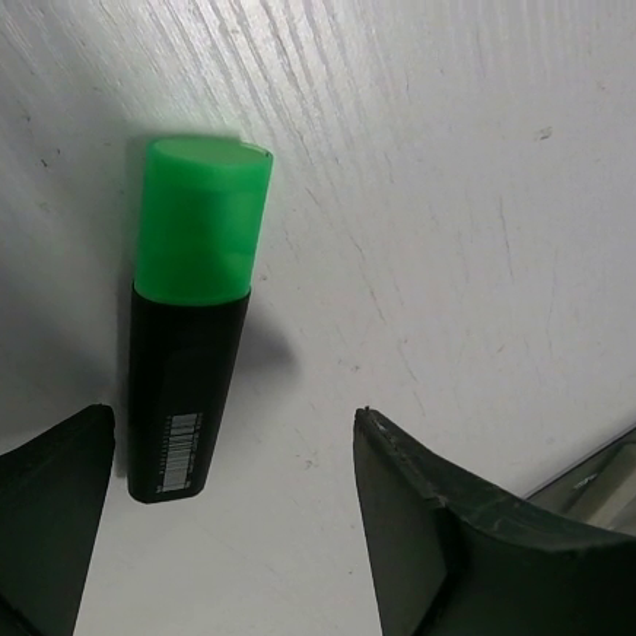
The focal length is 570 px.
Is the gripper lined up with the green-capped marker at [206, 183] to within 30 mm? Answer yes or no.
Answer: No.
How far is the green-capped marker at [206, 183] beyond where the jaws currently end, along the gripper axis? Tell me briefly.
Answer: Around 13 mm forward.
